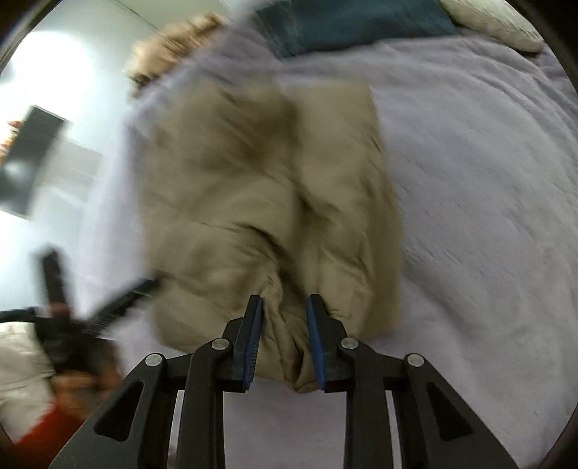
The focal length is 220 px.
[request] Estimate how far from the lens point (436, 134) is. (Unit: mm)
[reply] Depth: 166 millimetres.
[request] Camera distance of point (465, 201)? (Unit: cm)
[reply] I'd say 14.9 centimetres.
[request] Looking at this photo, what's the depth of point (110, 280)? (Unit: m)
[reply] About 0.426 metres.
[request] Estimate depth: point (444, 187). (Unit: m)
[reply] It's about 0.159 metres away.
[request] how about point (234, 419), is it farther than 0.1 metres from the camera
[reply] yes
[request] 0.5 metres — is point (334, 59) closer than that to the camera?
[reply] yes
